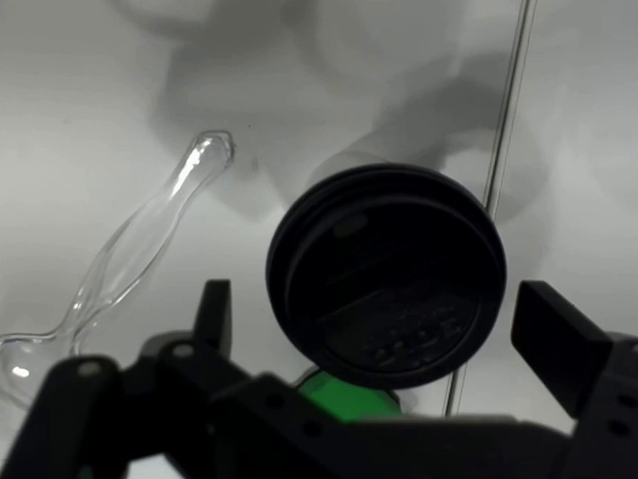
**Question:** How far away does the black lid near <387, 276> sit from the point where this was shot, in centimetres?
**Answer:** 16.5 cm.

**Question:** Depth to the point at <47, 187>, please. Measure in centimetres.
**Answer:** 25.5 cm.

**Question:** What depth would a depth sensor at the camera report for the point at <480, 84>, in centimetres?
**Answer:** 25.3 cm.

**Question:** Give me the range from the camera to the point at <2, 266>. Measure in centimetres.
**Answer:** 26.8 cm.

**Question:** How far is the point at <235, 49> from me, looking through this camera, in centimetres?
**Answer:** 23.9 cm.

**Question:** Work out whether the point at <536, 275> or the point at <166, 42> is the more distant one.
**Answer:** The point at <536, 275>.

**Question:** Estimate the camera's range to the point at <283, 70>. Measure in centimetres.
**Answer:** 24.4 cm.

